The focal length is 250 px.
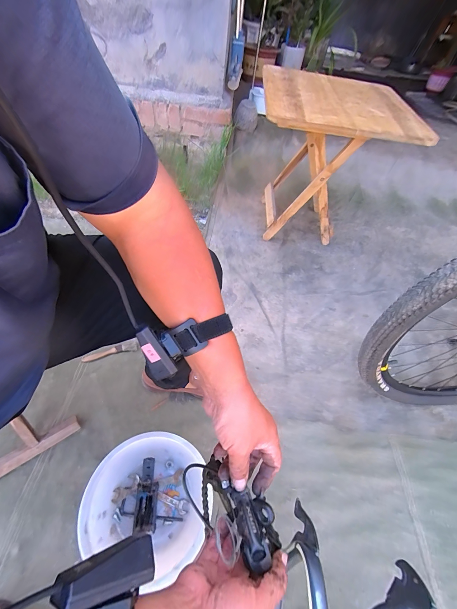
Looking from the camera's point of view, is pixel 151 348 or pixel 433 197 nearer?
pixel 151 348

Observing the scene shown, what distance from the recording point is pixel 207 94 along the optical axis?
4.389 ft

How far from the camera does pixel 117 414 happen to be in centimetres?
66.7

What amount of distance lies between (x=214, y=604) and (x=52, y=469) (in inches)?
21.47

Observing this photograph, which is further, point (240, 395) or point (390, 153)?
point (390, 153)

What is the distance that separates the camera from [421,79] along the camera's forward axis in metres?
1.86

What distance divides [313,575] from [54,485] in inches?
22.64

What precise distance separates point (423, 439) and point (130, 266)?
33.87 inches

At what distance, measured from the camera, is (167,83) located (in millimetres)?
1329

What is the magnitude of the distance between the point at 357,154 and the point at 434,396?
47.47 inches

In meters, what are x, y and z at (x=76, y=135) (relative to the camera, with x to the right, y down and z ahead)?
(-0.097, -0.108, 0.161)

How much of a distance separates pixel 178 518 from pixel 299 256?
957mm

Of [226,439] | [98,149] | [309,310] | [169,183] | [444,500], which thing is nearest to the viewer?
[98,149]

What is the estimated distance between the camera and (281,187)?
4.363 feet

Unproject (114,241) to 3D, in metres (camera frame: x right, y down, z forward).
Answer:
(-0.121, -0.067, 0.268)

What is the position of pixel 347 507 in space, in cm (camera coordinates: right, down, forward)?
(27.8, 47.4, 59.0)

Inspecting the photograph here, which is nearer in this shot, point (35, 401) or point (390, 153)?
point (35, 401)

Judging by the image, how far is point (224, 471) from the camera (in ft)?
1.04

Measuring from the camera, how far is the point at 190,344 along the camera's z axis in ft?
0.91

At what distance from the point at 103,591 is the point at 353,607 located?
0.61 m

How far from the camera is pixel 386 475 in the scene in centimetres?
62.9

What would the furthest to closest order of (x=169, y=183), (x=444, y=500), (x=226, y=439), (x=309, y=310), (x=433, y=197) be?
(x=433, y=197) → (x=309, y=310) → (x=444, y=500) → (x=226, y=439) → (x=169, y=183)

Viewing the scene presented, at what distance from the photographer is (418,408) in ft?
2.38
